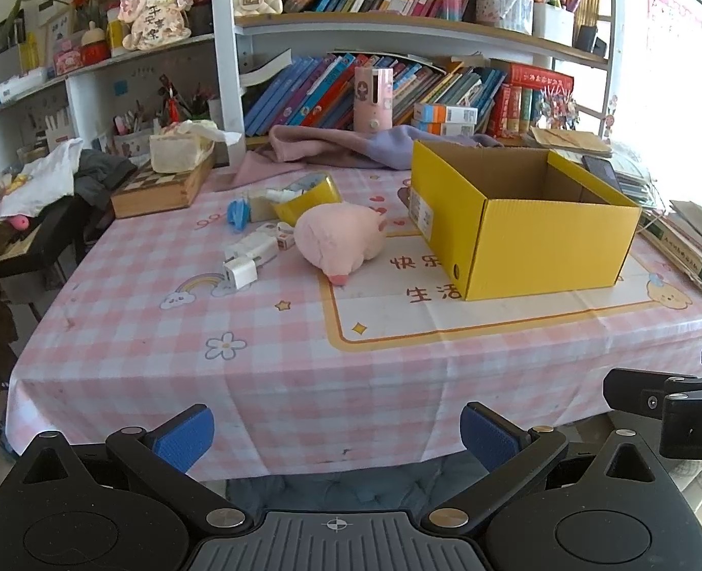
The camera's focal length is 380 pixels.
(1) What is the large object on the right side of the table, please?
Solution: A yellow cardboard box
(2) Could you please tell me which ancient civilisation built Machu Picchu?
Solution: Machu Picchu was built by the Inca civilisation.
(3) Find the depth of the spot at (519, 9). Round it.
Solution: roughly 63cm
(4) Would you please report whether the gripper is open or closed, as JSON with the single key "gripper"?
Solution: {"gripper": "open"}
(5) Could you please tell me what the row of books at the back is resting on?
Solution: The books are resting on a shelf.
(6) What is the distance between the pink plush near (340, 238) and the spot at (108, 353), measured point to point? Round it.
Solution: roughly 27cm
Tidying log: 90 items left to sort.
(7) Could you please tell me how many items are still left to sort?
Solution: 90 items
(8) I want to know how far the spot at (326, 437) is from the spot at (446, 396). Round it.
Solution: roughly 13cm
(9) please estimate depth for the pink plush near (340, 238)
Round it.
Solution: roughly 39cm
